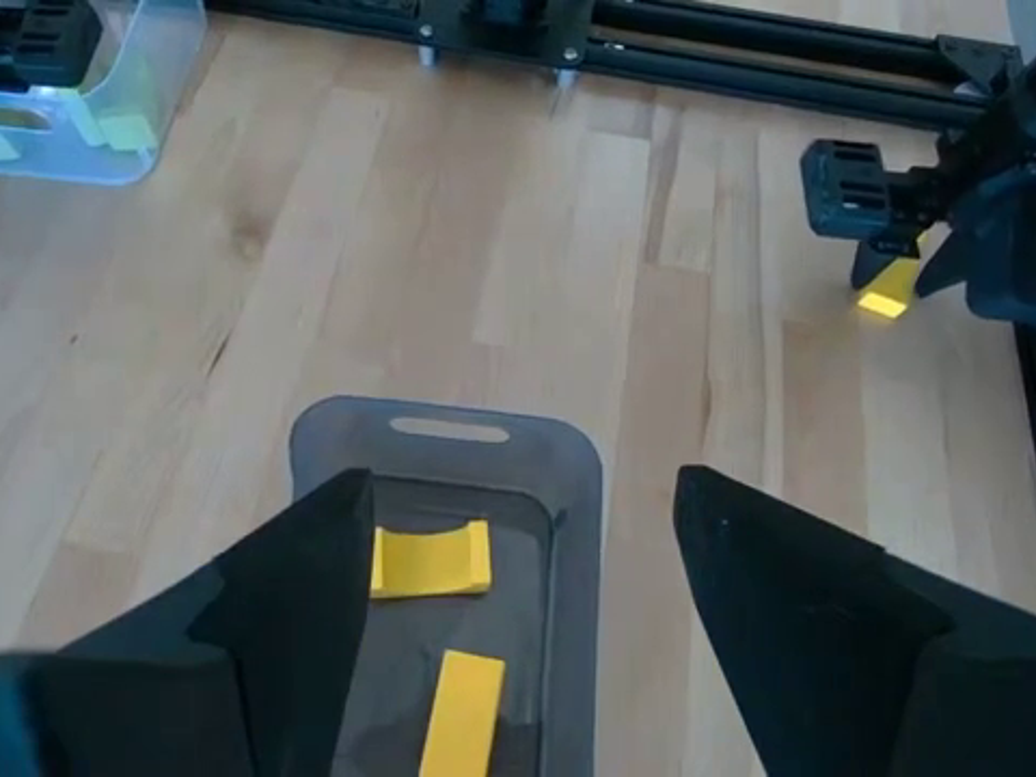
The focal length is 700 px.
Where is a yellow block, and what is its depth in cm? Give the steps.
Pixel: (458, 743)
Edge pixels: (432, 712), (496, 724)
Apparent size = sqrt((496 - 432)^2 + (724 - 712)^2) = 65 px
Real size ≈ 3.0 cm
Distance = focal length * real size / apparent size = 700 * 3.0 / 65 = 32.3 cm
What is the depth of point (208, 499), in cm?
37.9
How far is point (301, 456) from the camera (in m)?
0.34
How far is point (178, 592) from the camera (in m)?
0.07
